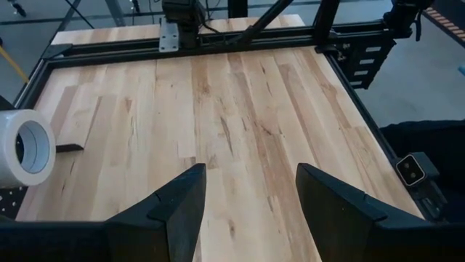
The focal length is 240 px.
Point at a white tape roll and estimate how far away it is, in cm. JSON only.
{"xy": [23, 123], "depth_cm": 34.0}
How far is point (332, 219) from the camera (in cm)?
7.9
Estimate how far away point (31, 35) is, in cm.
208.7
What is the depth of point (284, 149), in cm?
46.1
